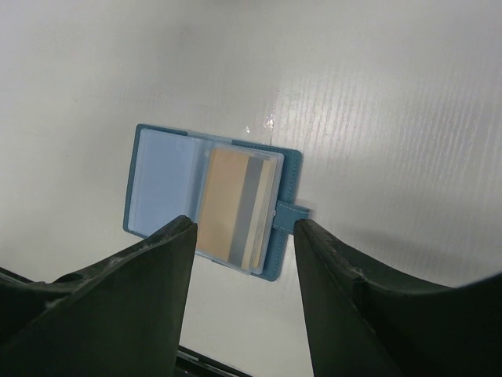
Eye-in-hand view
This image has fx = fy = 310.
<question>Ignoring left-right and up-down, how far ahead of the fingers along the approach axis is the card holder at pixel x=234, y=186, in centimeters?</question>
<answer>7.5 centimeters</answer>
